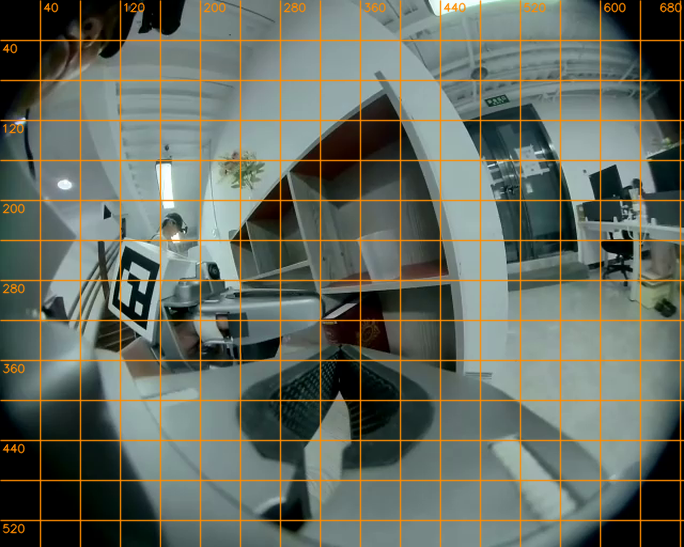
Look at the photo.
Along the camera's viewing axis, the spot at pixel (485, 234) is 23.2 centimetres out.
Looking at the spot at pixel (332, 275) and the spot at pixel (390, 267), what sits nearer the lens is the spot at pixel (390, 267).
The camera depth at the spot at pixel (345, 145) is 27.9 centimetres.
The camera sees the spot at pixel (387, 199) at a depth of 33.7 centimetres.
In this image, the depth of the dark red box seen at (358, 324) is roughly 34.7 centimetres.
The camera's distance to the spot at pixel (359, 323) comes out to 35.0 centimetres.
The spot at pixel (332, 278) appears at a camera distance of 37.6 centimetres.
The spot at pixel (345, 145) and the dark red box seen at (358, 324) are 37.9 centimetres apart.
